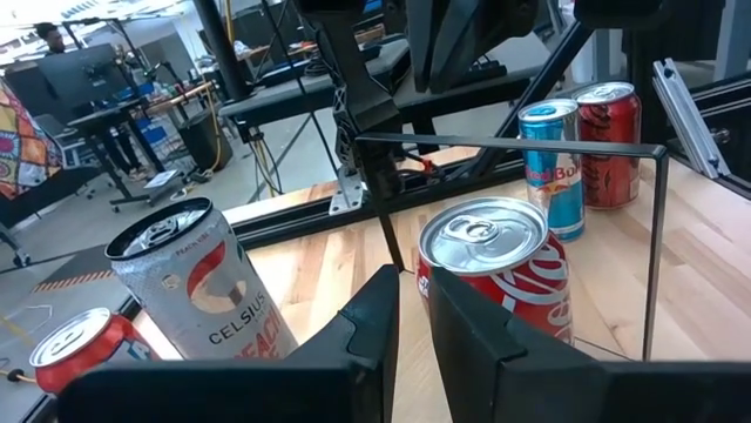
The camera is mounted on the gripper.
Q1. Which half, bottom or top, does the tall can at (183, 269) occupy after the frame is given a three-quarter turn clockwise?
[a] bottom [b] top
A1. a

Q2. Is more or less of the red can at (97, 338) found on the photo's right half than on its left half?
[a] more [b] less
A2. b

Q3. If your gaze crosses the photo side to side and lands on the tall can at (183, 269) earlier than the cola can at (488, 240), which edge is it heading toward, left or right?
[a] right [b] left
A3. a

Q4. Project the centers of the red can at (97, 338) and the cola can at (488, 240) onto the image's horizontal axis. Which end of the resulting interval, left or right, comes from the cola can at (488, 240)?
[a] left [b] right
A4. b

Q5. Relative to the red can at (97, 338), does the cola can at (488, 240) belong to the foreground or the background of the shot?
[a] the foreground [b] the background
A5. a

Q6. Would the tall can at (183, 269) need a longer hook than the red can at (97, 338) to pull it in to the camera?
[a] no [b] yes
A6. a

